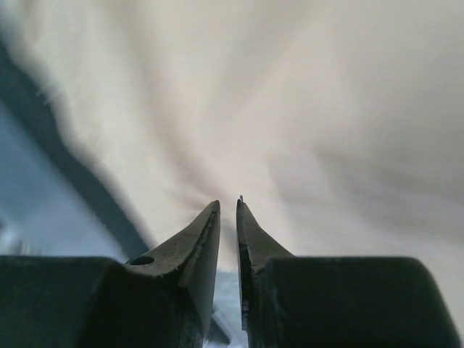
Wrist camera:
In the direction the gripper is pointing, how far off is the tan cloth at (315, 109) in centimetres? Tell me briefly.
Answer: That'd be 7 centimeters.
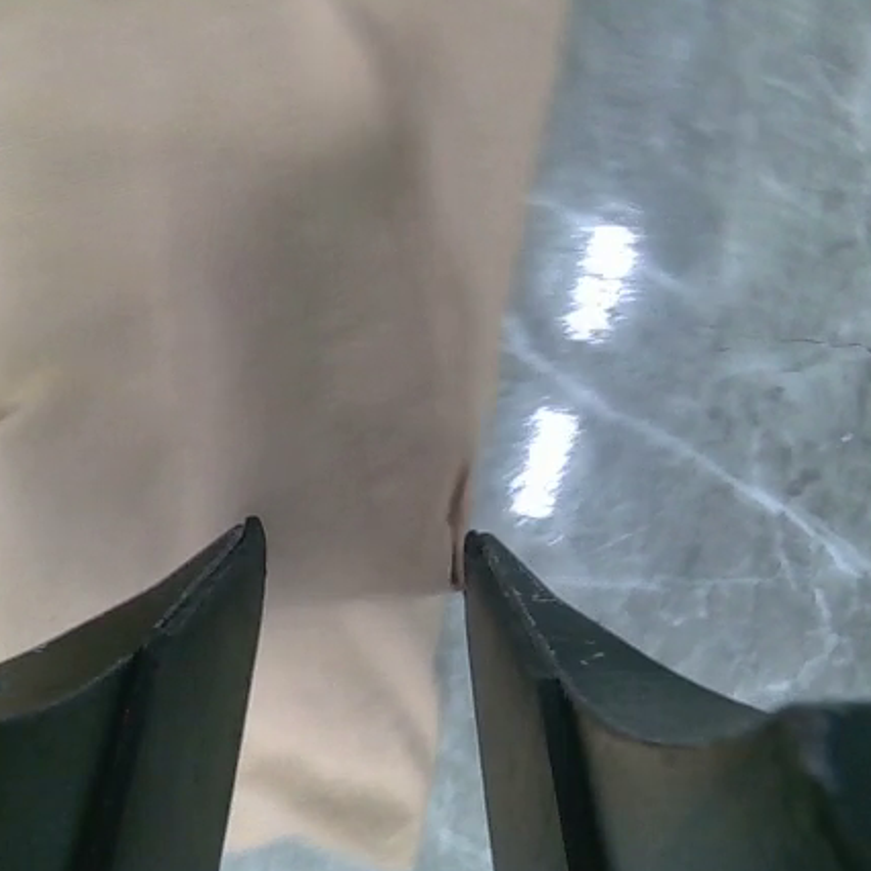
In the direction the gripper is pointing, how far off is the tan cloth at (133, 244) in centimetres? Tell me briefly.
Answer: That'd be 6 centimeters.
